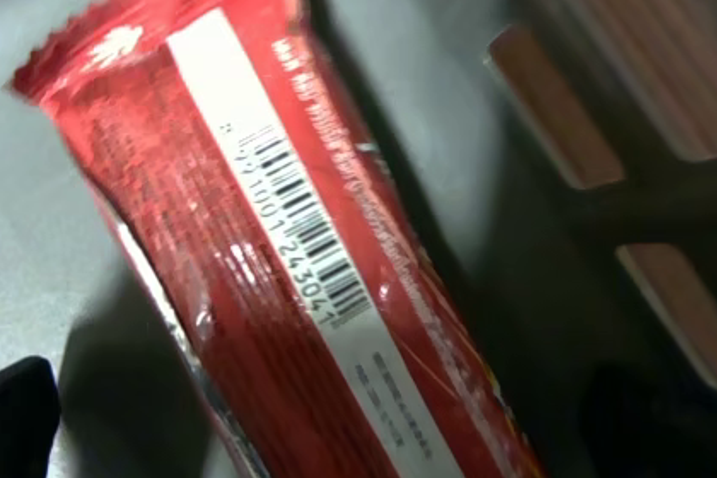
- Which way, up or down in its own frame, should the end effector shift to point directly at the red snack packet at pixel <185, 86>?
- Up.
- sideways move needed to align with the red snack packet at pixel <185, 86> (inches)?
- 0.7 in left.
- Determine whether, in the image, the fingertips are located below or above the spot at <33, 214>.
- Below.
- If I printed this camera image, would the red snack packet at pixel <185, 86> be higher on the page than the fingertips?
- Yes.
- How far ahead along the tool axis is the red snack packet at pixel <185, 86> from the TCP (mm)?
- 11 mm.
